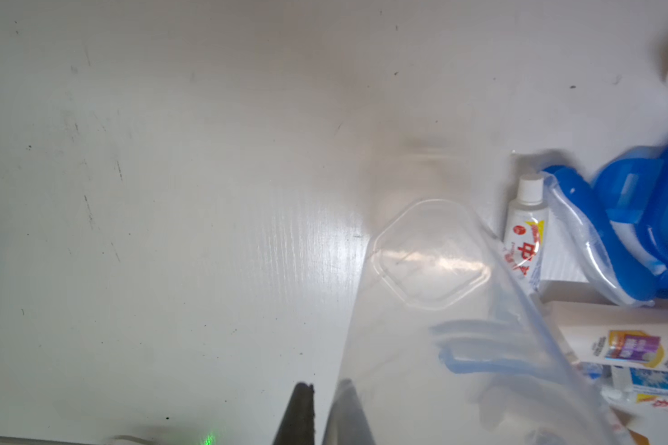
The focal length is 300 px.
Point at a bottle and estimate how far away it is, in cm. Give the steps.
Position in the image: (602, 340)
Edge pixels: (651, 369), (654, 308)
Apparent size = sqrt((654 - 651)^2 + (369 - 308)^2) = 61 px
Real size: about 3.6 cm
Distance from the camera = focal length * real size / apparent size = 300 * 3.6 / 61 = 17.7 cm
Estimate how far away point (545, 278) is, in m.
0.20
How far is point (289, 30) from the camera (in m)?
0.15
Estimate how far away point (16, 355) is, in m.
0.27
